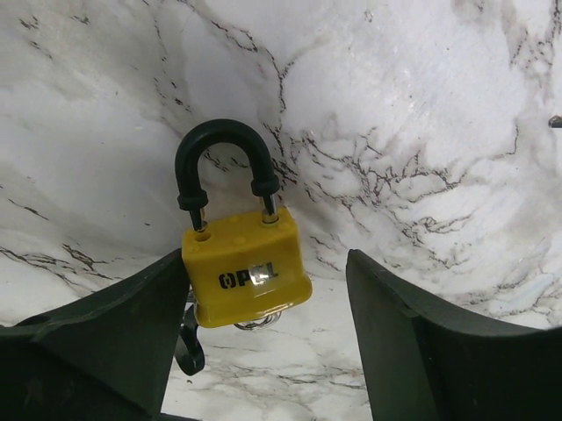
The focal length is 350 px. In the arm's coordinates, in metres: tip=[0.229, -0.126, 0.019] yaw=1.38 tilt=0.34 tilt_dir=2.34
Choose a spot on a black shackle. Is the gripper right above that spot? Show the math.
Black shackle: pixel (213, 132)
Where the gripper would land: (268, 257)
Offset right in the image ≈ -0.016 m
Offset up in the image ≈ 0.058 m
Image right, in the arm's axes = (cos(yaw), sin(yaw)) = (cos(1.38), sin(1.38)) = (0.190, 0.982)
Image up, in the arm's axes = (-sin(yaw), cos(yaw)) = (-0.982, 0.190)
Move = offset right * image right + offset up * image up = -0.016 * (0.190, 0.982) + 0.058 * (-0.982, 0.190) = (-0.060, -0.005) m
Goal = tip + move = (0.229, -0.126) + (-0.060, -0.005) = (0.169, -0.131) m
Length of the move = sqrt((-0.060)^2 + (-0.005)^2) = 0.060 m
Lined up (within 0.02 m)? 0.060 >= 0.02, so no
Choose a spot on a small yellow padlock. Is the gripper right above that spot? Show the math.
Small yellow padlock: pixel (242, 259)
Where the gripper would land: (268, 257)
Offset right in the image ≈ -0.011 m
Offset up in the image ≈ 0.015 m
Image right, in the arm's axes = (cos(yaw), sin(yaw)) = (cos(1.38), sin(1.38)) = (0.190, 0.982)
Image up, in the arm's axes = (-sin(yaw), cos(yaw)) = (-0.982, 0.190)
Move = offset right * image right + offset up * image up = -0.011 * (0.190, 0.982) + 0.015 * (-0.982, 0.190) = (-0.017, -0.008) m
Goal = tip + move = (0.229, -0.126) + (-0.017, -0.008) = (0.212, -0.134) m
Length of the move = sqrt((-0.017)^2 + (-0.008)^2) = 0.019 m
Lined up (within 0.02 m)? 0.019 < 0.02, so yes
